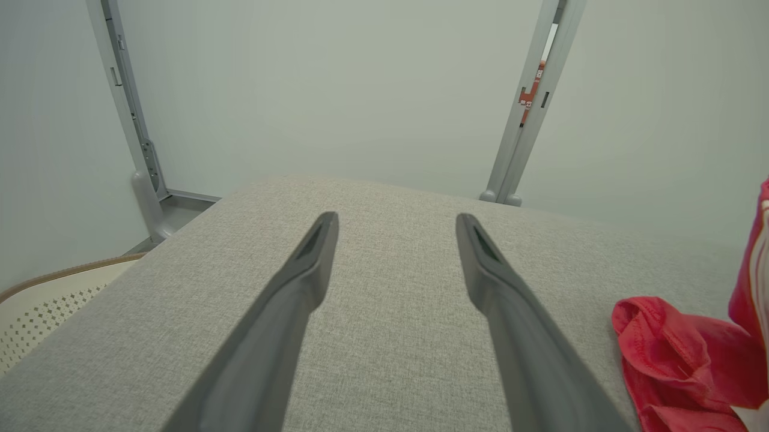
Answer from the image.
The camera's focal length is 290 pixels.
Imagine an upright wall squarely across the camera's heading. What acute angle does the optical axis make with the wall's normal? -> 33 degrees
